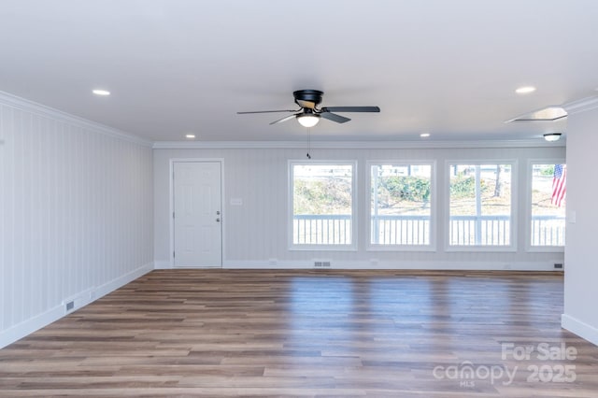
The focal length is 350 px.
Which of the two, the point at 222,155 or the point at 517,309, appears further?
the point at 222,155

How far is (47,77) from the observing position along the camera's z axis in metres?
2.81

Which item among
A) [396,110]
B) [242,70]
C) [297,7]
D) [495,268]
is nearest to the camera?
[297,7]

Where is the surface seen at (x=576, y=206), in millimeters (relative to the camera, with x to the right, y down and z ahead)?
(2921, 74, 3732)

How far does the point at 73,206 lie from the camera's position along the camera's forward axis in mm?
4387

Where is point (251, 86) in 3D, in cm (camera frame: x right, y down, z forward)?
(-41, -98, 308)

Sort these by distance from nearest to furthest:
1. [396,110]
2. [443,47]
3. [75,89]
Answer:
1. [443,47]
2. [75,89]
3. [396,110]

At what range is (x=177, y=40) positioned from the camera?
2.15 m

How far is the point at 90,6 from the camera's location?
1757 mm

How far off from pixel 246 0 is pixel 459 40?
1297 millimetres

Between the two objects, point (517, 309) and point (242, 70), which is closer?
point (242, 70)

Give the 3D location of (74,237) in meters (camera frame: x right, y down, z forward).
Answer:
(-2.79, 0.48, 4.40)

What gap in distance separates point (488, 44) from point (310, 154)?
475 centimetres

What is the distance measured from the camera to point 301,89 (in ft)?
10.4

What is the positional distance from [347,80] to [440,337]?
2.66m

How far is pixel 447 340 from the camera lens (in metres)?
3.49

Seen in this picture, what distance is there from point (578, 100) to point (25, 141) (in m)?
5.61

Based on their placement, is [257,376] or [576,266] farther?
[576,266]

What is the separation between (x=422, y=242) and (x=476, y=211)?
1162 millimetres

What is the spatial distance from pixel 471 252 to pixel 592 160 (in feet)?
11.5

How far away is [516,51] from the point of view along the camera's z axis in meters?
2.31

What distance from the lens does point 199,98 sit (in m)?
3.50

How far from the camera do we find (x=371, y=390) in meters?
2.62
